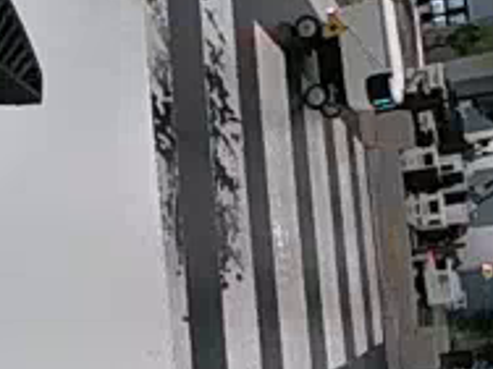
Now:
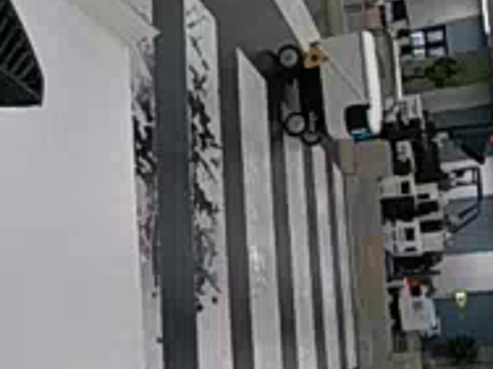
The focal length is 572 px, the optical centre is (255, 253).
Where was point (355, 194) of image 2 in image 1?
[377, 168]
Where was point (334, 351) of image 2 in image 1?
[360, 328]
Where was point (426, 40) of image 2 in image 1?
[446, 7]
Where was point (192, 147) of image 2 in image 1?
[211, 122]
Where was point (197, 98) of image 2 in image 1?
[215, 72]
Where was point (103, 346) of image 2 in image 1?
[127, 321]
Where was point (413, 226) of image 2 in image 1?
[436, 198]
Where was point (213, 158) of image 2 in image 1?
[233, 132]
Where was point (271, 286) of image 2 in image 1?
[295, 262]
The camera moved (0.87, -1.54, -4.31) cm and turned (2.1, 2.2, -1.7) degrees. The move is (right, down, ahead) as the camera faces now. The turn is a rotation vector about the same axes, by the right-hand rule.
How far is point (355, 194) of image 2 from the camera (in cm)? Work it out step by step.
Same point in image 1: (377, 168)
Lens distortion: small
With the camera's turn undone = (377, 168) rotated by (-2.1, -2.2, 1.7) degrees = (356, 193)
Shift in x = 356 − 355 = 1 px, too small to triangulate
Depth ≈ 721.0 cm
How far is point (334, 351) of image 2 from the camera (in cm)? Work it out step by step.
Same point in image 1: (360, 328)
Lens distortion: small
With the camera's turn undone = (360, 328) rotated by (-2.1, -2.2, 1.7) degrees = (335, 352)
Shift in x = 335 − 334 = 1 px, too small to triangulate
Depth ≈ 532.0 cm
